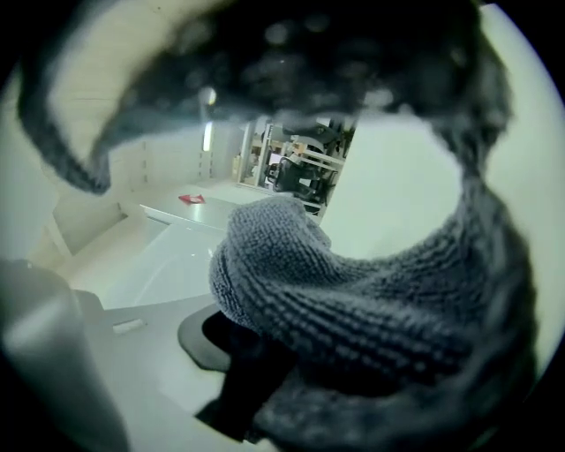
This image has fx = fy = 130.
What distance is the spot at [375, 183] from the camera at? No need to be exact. 6 in.
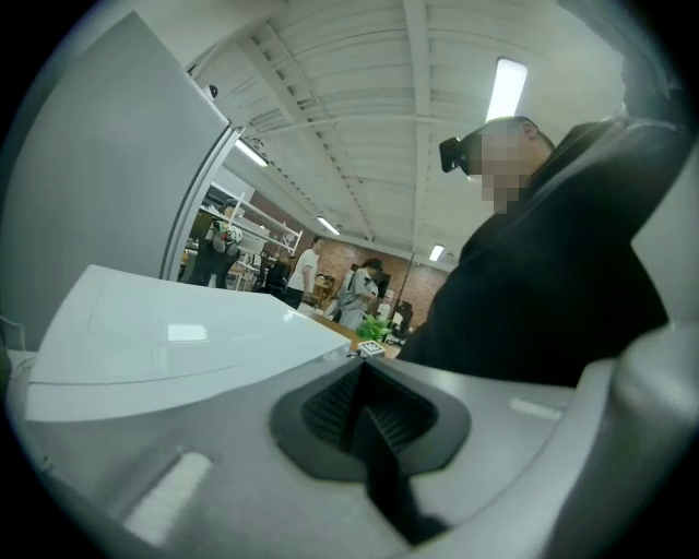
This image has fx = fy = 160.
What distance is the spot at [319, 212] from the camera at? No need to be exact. 168 in.
